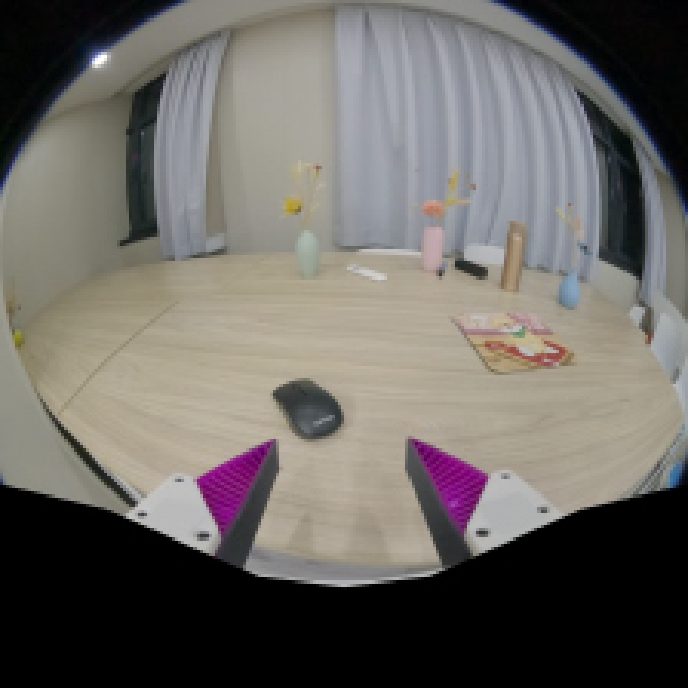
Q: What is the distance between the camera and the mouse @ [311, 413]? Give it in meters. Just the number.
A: 0.288
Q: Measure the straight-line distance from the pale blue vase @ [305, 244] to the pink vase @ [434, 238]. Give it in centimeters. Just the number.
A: 38.4
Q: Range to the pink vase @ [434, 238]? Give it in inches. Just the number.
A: 29.1
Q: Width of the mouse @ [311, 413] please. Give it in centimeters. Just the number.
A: 5.3
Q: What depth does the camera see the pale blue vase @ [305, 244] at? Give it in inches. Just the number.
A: 27.4
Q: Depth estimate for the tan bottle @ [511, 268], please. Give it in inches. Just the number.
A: 26.1
